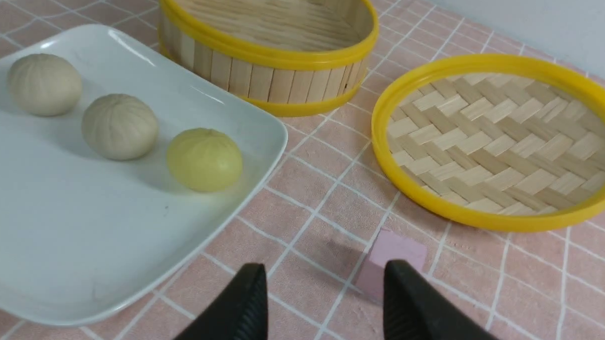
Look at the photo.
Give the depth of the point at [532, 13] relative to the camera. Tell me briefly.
Roughly 0.655 metres.
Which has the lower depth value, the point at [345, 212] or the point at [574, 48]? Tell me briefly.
It looks like the point at [345, 212] is nearer.
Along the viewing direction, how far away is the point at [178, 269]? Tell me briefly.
Roughly 0.297 metres.
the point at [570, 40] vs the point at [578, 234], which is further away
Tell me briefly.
The point at [570, 40] sits farther back.
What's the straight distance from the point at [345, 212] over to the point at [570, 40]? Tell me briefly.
roughly 0.499 metres
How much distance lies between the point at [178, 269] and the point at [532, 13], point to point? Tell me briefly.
Best guess: 0.619 metres.
